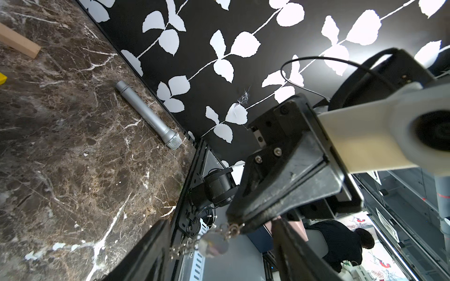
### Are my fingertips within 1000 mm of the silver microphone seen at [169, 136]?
Yep.

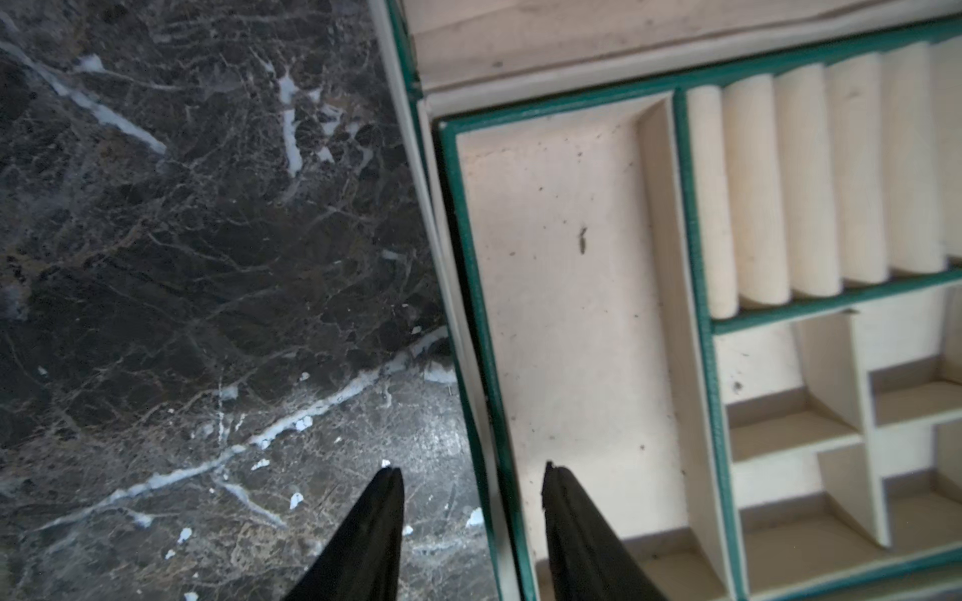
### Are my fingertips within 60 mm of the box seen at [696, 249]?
Nope.

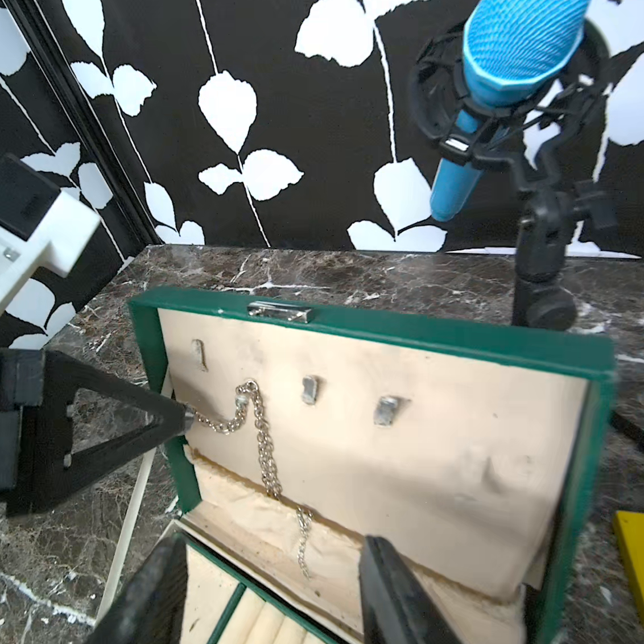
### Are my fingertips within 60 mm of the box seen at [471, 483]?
Nope.

